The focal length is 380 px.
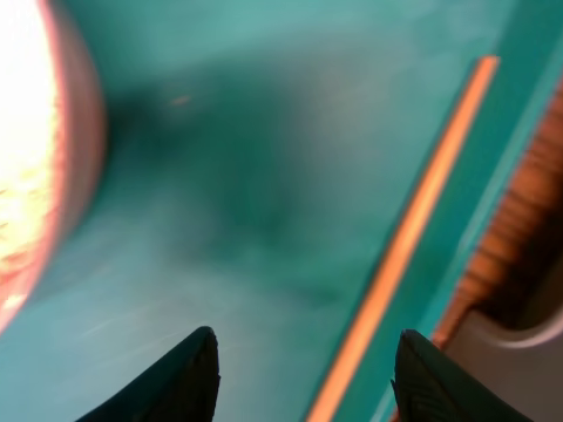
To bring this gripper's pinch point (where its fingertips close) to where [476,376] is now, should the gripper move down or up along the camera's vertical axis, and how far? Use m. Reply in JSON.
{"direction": "down", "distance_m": 0.019}

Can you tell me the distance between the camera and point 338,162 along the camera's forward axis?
119 millimetres

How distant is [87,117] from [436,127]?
4.12 inches

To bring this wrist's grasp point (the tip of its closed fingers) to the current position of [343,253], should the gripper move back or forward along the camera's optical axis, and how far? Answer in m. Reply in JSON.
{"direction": "forward", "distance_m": 0.031}

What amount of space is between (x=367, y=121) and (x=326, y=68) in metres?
0.020

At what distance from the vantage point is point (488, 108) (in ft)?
0.380

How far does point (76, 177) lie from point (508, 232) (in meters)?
0.141

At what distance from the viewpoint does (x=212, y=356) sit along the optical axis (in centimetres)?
9.4

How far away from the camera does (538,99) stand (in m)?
0.107

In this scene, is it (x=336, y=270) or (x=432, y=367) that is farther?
(x=336, y=270)

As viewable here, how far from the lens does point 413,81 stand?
11.5 centimetres

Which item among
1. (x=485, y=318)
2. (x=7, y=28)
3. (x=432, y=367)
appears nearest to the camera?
(x=432, y=367)

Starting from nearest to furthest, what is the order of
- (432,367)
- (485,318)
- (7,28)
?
(432,367) → (7,28) → (485,318)

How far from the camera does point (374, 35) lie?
11.2 cm

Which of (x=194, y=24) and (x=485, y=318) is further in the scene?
(x=485, y=318)

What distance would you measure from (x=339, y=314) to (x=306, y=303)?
0.012m

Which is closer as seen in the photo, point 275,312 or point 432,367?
point 432,367

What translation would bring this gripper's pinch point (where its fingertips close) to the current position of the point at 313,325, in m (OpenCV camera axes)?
(0.005, 0.005, 0.035)

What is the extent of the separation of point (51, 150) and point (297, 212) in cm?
7.2

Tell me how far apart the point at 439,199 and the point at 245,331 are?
0.078 meters

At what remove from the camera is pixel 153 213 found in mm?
120

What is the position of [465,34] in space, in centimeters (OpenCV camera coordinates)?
(5.7, -5.5, 11.3)

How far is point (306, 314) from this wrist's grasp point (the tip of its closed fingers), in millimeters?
35

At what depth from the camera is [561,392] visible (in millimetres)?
95

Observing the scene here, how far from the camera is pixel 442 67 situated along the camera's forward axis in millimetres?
115

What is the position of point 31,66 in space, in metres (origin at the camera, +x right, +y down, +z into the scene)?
(-0.067, -0.039, 0.105)

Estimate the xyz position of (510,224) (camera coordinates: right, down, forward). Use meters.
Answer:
(0.081, 0.005, 0.128)
